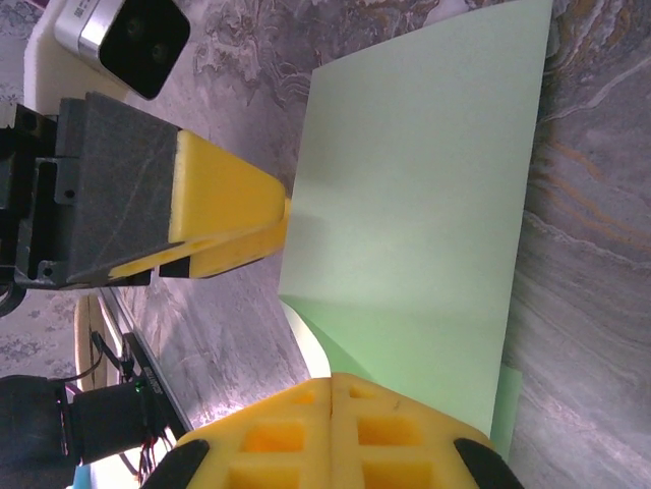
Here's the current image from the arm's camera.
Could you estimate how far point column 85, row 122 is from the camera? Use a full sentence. Relative to the camera, point column 85, row 122 sits at a depth of 4.8 in.
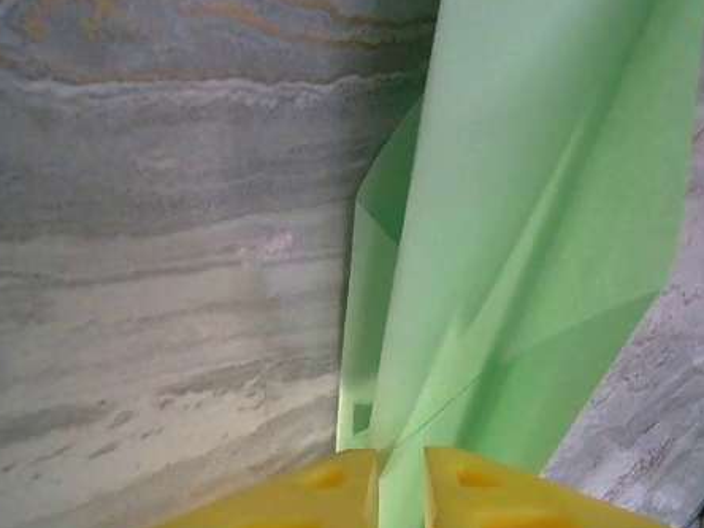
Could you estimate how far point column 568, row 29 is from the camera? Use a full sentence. Relative to the camera, point column 568, row 29 sits at a depth of 3.9 in.
